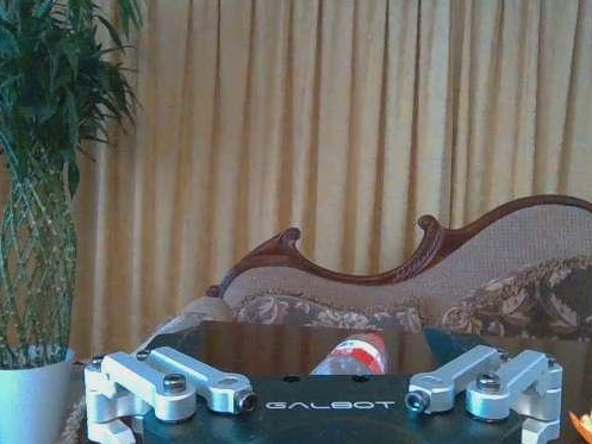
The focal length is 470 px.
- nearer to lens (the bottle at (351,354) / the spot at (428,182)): The bottle at (351,354)
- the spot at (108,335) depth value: 2.54 m
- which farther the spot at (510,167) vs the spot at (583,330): The spot at (510,167)
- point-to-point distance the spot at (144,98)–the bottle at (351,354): 2.29 m
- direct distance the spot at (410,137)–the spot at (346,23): 0.68 m
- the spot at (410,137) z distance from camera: 2.40 m
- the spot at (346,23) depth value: 2.42 m
